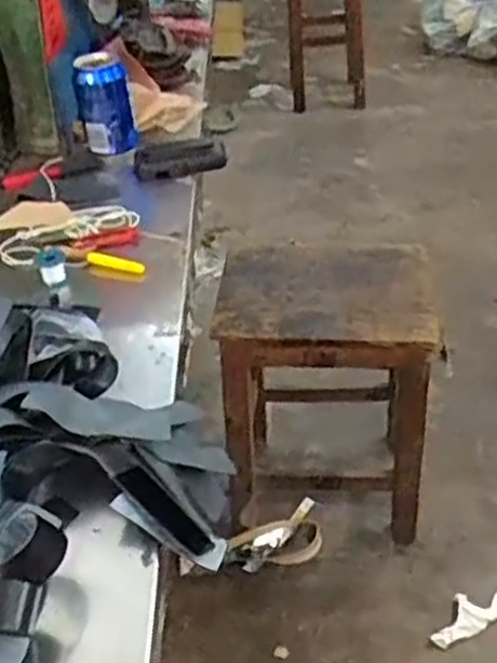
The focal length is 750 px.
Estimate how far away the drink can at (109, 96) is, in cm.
90.3
